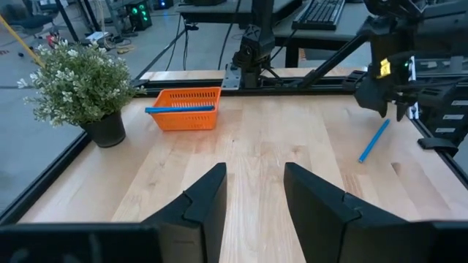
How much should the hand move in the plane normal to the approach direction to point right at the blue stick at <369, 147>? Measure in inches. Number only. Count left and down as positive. [-9.8, 5.0]
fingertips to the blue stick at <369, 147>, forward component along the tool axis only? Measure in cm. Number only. 32.6
